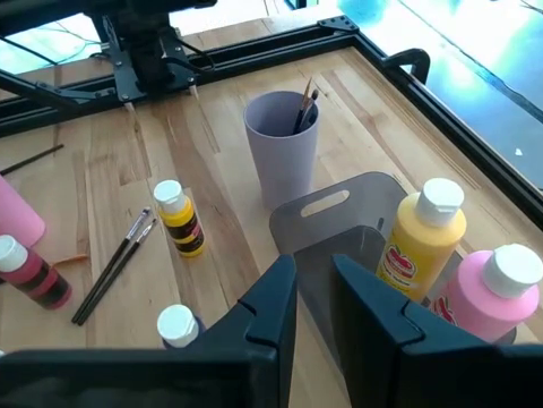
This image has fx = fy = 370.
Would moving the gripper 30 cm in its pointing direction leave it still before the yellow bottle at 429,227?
No

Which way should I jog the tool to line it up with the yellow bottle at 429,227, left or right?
Right, no doubt.

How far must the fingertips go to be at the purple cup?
It measures 25.3 cm.

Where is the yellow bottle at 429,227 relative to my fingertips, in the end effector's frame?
Go 9.1 cm to the right, 4.9 cm down and 13.7 cm forward.

